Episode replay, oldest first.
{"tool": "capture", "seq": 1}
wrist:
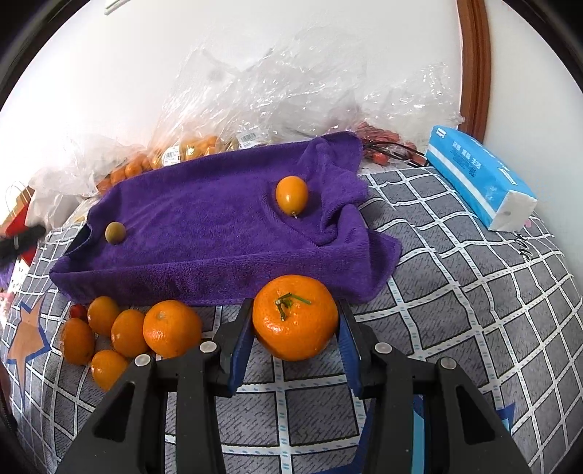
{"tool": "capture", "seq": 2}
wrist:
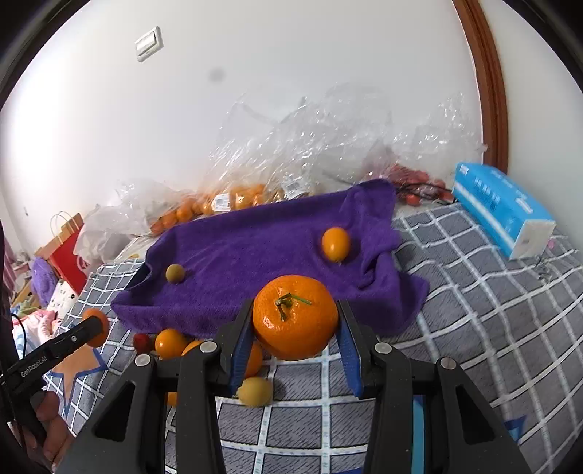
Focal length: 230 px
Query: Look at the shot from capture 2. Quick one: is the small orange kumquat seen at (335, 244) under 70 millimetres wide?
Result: Yes.
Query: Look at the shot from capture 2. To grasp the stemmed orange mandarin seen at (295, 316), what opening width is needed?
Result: 39 millimetres.
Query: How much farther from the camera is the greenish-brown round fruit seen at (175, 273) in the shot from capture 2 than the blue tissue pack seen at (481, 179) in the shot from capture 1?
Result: 104 millimetres.
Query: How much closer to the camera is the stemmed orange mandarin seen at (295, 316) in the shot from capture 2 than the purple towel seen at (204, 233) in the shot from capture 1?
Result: 113 millimetres.
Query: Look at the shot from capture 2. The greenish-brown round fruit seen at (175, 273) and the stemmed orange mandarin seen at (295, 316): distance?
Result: 242 millimetres.
